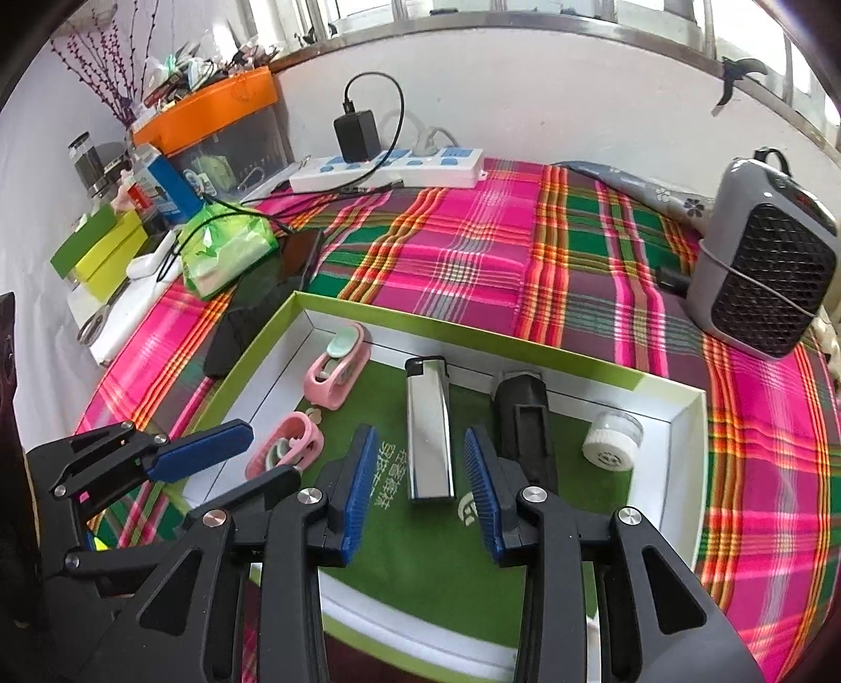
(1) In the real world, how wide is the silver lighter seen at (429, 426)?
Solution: 0.020 metres.
